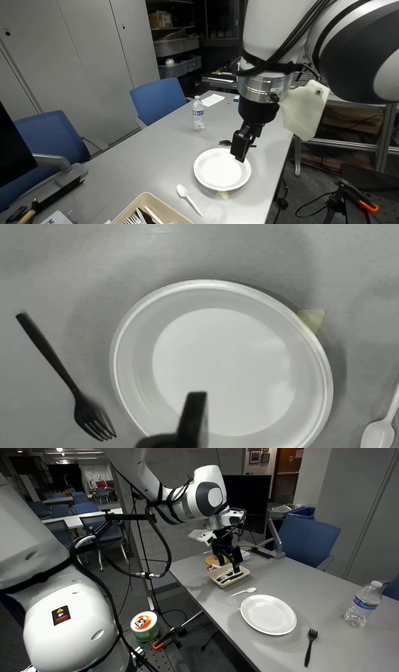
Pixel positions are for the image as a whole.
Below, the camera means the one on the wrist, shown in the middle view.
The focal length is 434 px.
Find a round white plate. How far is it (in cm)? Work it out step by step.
Position in the image: (221, 366)
Edge pixels: (118, 326), (327, 417)
Size in the image = √((327 − 118)² + (417 − 326)²) = 228 px
Physical size ≈ 22.8 cm
Distance = focal length × physical size ÷ size in the image = 434 × 22.8 ÷ 228 = 43.4 cm
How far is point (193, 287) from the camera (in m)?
0.400
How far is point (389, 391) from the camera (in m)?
0.430
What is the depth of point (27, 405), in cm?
52.2
